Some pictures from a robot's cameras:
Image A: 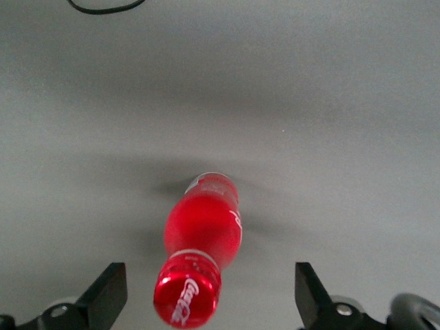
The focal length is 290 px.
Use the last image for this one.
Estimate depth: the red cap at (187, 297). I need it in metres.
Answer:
0.109m.
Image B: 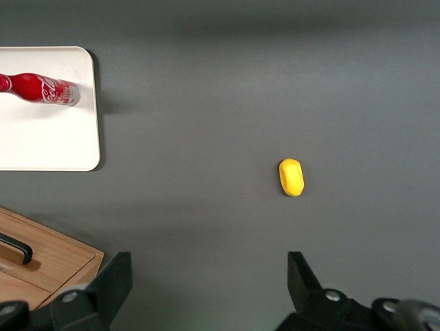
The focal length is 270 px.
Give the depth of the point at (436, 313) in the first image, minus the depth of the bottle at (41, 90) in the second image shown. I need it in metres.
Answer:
-0.177m.
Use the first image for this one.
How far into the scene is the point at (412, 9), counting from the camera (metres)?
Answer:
0.269m.
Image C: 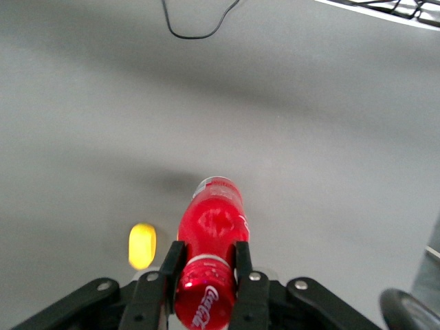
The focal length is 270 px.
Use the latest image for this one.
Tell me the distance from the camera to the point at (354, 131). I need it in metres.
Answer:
0.474m.
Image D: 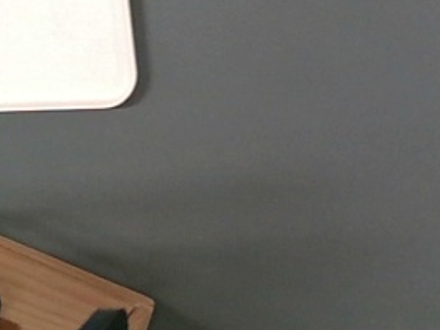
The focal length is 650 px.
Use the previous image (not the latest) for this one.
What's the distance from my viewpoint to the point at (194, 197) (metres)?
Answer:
0.211m.
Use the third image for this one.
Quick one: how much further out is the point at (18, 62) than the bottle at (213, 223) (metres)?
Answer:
0.302m.
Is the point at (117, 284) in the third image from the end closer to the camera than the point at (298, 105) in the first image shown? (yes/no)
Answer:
Yes.
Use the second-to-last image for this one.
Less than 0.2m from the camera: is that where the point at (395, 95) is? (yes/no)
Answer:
No.
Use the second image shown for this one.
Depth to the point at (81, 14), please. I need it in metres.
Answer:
0.547m.
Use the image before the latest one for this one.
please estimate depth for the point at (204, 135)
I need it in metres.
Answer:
0.477m.
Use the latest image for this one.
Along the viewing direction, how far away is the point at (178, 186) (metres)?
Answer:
0.653m.
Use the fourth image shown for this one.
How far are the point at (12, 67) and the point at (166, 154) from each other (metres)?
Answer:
0.170m.
